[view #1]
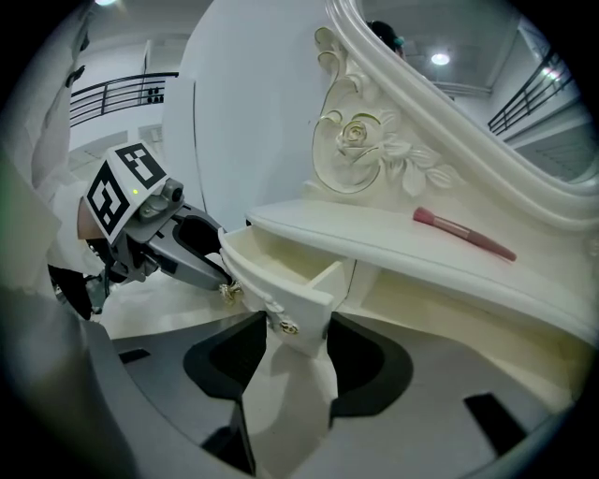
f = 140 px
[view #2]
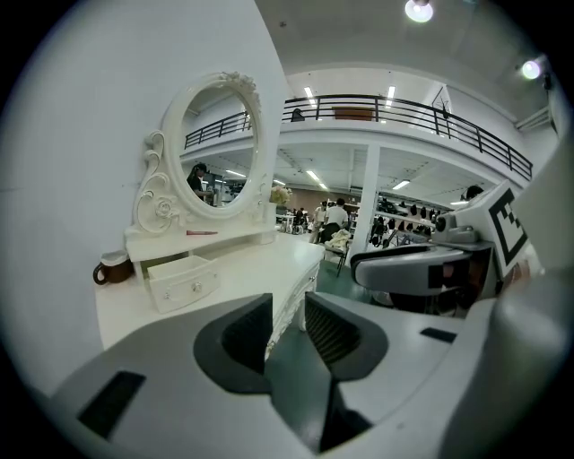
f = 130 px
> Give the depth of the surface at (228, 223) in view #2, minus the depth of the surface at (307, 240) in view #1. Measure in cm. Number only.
50.7
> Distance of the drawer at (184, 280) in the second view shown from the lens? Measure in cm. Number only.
23.3
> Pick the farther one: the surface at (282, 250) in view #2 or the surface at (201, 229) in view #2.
surface at (282, 250) in view #2
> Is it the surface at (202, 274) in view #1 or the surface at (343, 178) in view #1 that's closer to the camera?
surface at (202, 274) in view #1
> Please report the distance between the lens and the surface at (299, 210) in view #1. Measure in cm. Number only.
15.7
